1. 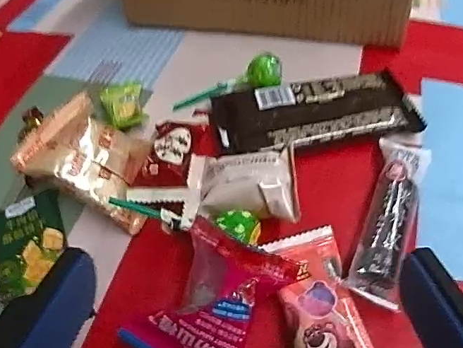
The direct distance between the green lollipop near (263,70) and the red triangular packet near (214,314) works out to 0.165 metres.
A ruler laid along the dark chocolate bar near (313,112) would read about 0.130 metres.
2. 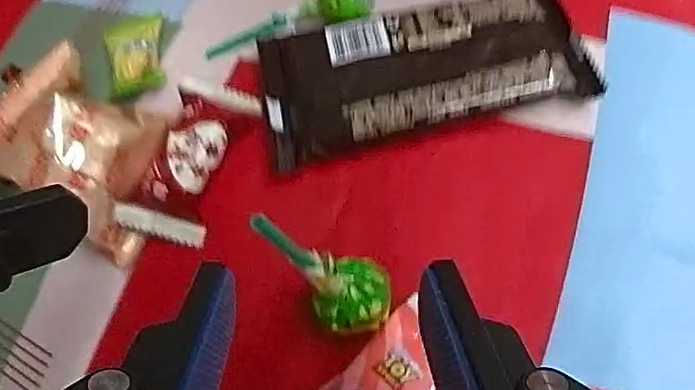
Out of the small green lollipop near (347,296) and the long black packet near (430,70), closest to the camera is the small green lollipop.
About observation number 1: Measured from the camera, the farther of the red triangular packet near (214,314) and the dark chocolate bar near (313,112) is the dark chocolate bar.
